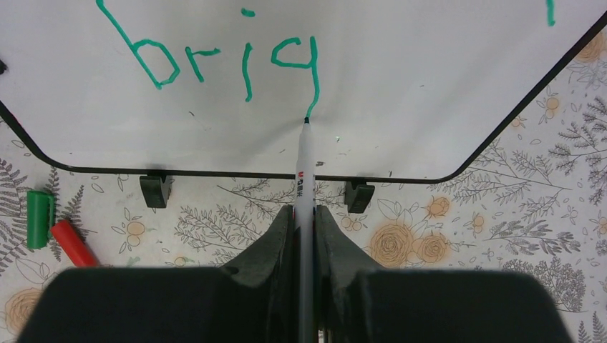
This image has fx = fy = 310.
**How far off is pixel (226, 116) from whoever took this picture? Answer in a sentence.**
Pixel (226, 116) sits about 176 millimeters away.

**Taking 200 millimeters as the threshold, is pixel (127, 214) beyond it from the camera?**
yes

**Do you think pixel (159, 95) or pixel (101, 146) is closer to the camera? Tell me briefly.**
Going with pixel (159, 95).

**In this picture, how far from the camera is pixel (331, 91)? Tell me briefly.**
Maybe 166 millimeters.

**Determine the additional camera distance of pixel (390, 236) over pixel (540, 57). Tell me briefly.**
Just about 120 millimeters.

